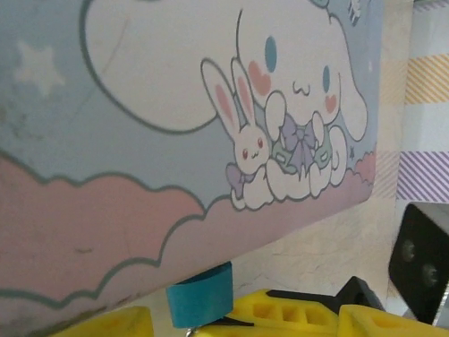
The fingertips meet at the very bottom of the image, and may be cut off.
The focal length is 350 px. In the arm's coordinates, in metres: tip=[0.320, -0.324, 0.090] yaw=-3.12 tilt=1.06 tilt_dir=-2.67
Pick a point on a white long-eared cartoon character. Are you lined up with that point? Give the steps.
White long-eared cartoon character: at (285, 33)
Where the gripper would land, going straight down: (244, 324)
Gap right in the picture ≈ 0.009 m
Gap up in the picture ≈ 0.076 m
Picture right, in the arm's axes = (cos(yaw), sin(yaw)) = (cos(-3.12), sin(-3.12)) = (-1.000, -0.022)
Picture up, in the arm's axes = (-sin(yaw), cos(yaw)) = (0.022, -1.000)
Move = gap right × picture right + gap up × picture up = 0.009 × (-1.000, -0.022) + 0.076 × (0.022, -1.000) = (-0.007, -0.076) m
Target = tip + move = (0.320, -0.324) + (-0.007, -0.076) = (0.313, -0.400) m
Distance to move = √((-0.007)² + (-0.076)²) = 0.076 m
Lined up (within 0.02 m)? 0.076 ≥ 0.02, so no
